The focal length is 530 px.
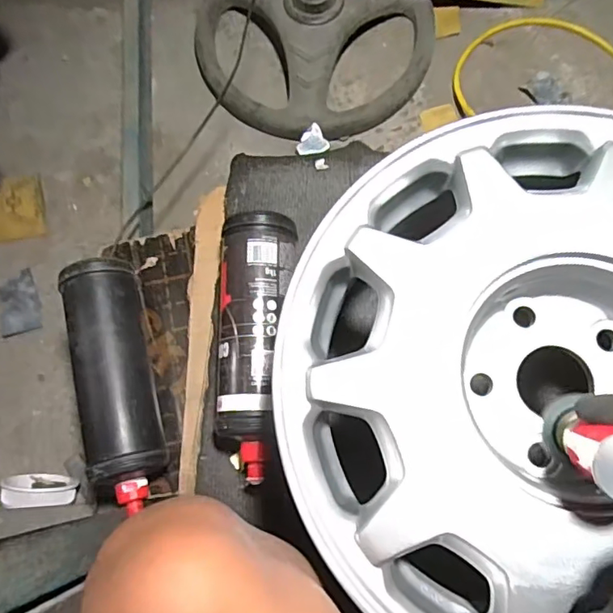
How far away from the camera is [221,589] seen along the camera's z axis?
266 mm

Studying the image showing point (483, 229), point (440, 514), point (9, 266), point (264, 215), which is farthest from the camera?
point (9, 266)

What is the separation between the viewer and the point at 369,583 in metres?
0.350

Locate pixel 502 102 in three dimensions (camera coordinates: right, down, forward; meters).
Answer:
(0.327, -0.341, 0.884)

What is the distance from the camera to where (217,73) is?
90.5 centimetres

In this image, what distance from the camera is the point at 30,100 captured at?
92.0 centimetres

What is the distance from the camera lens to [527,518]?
350 millimetres

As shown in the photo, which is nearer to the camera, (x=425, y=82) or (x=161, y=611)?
(x=161, y=611)

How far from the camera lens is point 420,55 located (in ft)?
3.002

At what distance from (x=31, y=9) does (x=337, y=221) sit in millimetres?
908

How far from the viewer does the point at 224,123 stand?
35.13 inches

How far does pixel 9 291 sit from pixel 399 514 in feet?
2.364

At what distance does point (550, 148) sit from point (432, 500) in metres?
0.309

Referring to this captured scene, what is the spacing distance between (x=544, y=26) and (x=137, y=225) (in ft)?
2.555

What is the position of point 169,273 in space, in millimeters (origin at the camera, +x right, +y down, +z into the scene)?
(-166, -40, 635)

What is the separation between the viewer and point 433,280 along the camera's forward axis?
0.390 metres

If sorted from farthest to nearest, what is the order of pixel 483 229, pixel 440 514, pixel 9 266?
pixel 9 266
pixel 483 229
pixel 440 514

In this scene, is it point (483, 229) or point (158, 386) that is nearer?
point (483, 229)

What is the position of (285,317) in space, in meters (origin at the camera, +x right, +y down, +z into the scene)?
(-0.015, 0.008, 0.392)

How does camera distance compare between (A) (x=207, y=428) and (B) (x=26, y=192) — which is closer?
(A) (x=207, y=428)

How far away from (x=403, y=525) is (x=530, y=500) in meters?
0.086

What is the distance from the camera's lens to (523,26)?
36.32 inches

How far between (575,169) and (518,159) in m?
0.046
